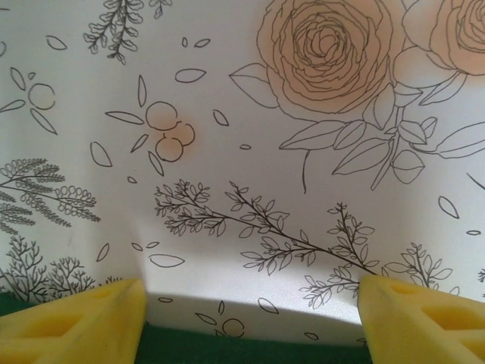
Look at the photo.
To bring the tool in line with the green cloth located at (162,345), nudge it left.
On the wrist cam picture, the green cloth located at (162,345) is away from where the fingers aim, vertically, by 19 mm down.
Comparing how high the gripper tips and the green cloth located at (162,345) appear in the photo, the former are higher.
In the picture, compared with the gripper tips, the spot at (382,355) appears lower.
